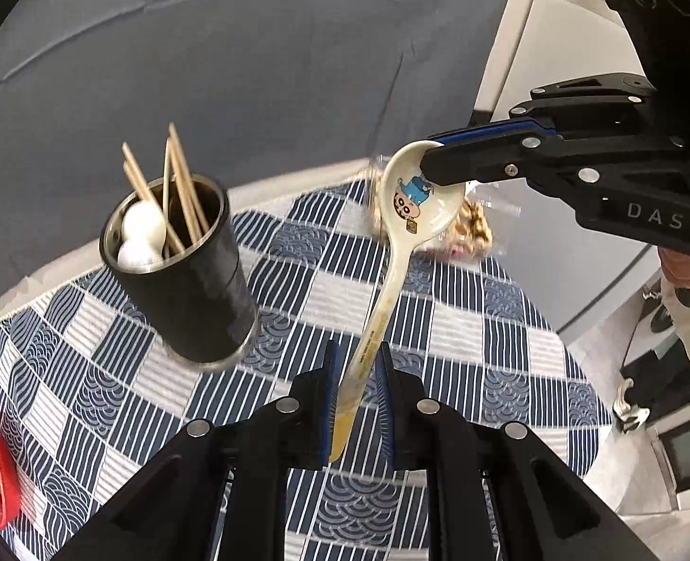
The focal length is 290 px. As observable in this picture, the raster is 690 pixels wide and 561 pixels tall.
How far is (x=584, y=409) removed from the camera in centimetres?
27.9

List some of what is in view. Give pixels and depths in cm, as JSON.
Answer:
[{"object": "cream ceramic spoon", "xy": [405, 216], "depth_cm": 12.3}, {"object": "black cup", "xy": [185, 273], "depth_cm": 16.4}, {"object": "checked tablecloth", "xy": [308, 273], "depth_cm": 35.5}]

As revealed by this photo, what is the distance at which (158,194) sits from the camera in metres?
0.20

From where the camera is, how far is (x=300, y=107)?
1.203 ft

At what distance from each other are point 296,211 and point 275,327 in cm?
19.0

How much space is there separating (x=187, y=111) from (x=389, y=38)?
0.31 meters

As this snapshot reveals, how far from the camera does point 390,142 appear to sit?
1.654 ft

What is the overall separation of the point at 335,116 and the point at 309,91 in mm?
68

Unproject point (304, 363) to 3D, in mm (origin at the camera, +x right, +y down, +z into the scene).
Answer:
(-42, 85, 290)

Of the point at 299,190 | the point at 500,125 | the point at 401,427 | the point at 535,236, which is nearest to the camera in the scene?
the point at 401,427

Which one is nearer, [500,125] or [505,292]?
[500,125]

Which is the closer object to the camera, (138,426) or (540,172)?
(540,172)

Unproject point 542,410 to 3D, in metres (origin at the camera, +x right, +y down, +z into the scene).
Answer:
(0.247, 0.166, 0.278)

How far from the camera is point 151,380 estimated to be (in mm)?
249

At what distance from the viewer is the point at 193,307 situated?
7.46 inches

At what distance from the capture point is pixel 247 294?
26.9 cm

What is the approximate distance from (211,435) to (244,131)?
398 mm

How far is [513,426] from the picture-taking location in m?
0.06
